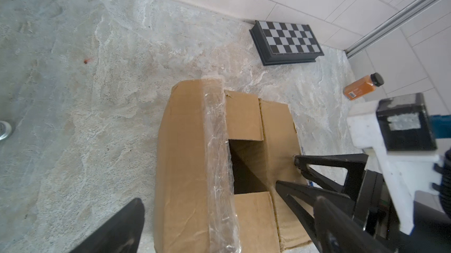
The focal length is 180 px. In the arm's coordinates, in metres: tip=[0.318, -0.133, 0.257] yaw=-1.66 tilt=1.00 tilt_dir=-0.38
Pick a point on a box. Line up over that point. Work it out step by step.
Box: pixel (262, 133)
Where the gripper would land: (191, 206)
Error right in the picture ~ 0.092 m
Error up in the picture ~ 0.079 m
Picture right, in the arm's axes = (cos(yaw), sin(yaw)) = (cos(-1.66), sin(-1.66)) = (-0.089, -0.996)
Picture up, in the arm's axes = (-sin(yaw), cos(yaw)) = (0.996, -0.089)
Move = error right * picture right + error up * picture up = 0.092 * (-0.089, -0.996) + 0.079 * (0.996, -0.089) = (0.070, -0.099) m
Target = tip + move = (0.318, -0.133) + (0.070, -0.099) = (0.388, -0.232) m
Distance to move = sqrt(0.070**2 + (-0.099)**2) = 0.121 m
Lined up before the move (within 0.02 m)? 0.121 >= 0.02, so no
